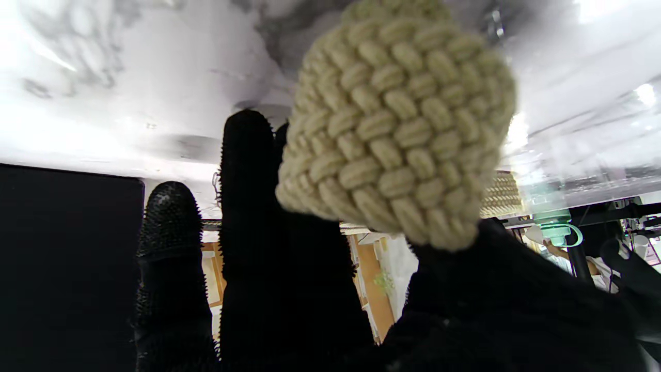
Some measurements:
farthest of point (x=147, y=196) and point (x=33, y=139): Point (x=147, y=196).
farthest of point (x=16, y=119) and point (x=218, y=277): Point (x=218, y=277).
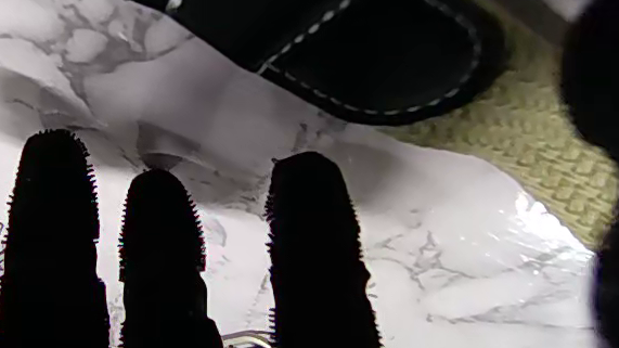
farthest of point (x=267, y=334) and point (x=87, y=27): Point (x=267, y=334).
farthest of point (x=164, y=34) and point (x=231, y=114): Point (x=231, y=114).
